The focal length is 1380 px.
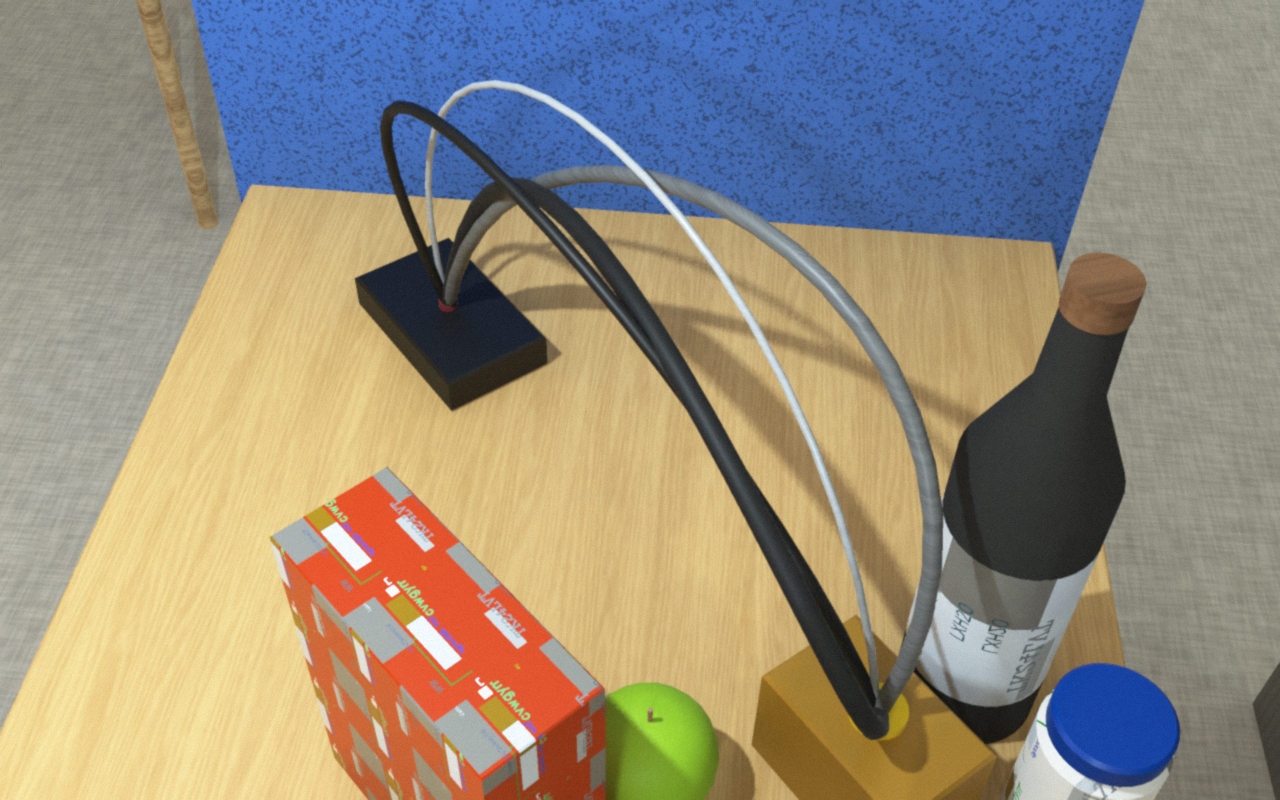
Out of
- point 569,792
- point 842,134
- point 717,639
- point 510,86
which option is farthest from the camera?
point 842,134

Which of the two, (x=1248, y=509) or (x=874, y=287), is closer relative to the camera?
(x=874, y=287)

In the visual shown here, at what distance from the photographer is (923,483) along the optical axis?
1.954 ft

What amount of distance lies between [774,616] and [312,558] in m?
0.309

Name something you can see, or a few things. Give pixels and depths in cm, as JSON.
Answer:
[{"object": "jar", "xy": [1097, 739], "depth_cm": 61.3}]

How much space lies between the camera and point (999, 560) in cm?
62.5

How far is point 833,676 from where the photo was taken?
602mm

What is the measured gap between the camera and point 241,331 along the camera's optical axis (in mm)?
943

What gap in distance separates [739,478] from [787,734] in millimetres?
157

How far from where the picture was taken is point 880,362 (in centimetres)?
59.3

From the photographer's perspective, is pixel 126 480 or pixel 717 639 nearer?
pixel 717 639

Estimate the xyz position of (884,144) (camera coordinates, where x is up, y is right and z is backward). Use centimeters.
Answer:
(18.0, 17.3, -97.2)

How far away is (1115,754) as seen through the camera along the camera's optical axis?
1.994ft

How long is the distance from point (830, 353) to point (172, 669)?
463mm

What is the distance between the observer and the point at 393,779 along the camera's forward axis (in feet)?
2.079

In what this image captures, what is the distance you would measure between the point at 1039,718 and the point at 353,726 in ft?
1.050

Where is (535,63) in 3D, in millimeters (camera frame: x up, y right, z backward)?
(232, -72, -950)

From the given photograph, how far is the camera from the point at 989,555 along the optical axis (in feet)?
2.057
